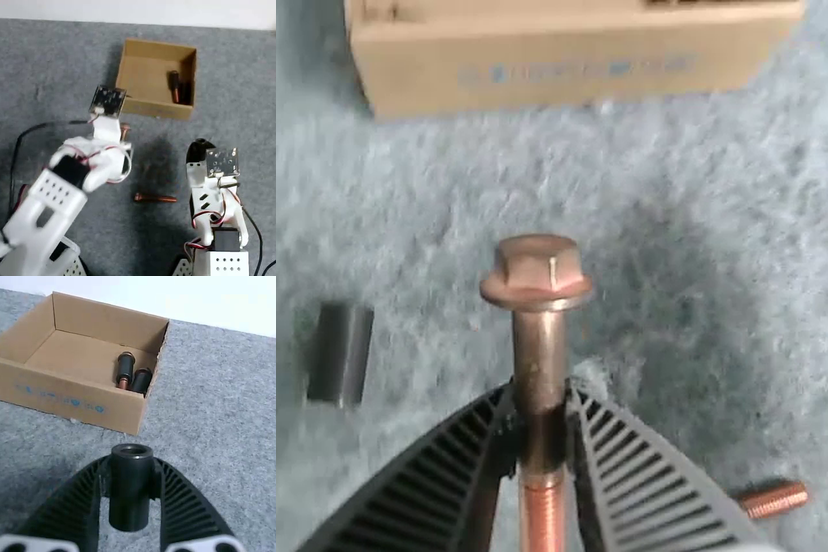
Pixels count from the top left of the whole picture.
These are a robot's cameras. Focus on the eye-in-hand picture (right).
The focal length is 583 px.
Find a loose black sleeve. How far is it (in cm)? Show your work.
Position in the image: (342, 354)
Edge pixels: (331, 403), (346, 301)
Span in the image = sqrt((346 - 331)**2 + (403 - 301)**2) = 103 px
Physical span ~ 3.9 cm
Depth = focal length * physical span / span in the image = 583 * 3.9 / 103 = 22.1 cm
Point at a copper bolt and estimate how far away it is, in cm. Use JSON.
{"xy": [538, 326], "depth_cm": 11.4}
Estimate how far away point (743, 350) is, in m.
0.236
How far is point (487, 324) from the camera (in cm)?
22.9
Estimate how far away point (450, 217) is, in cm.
23.7
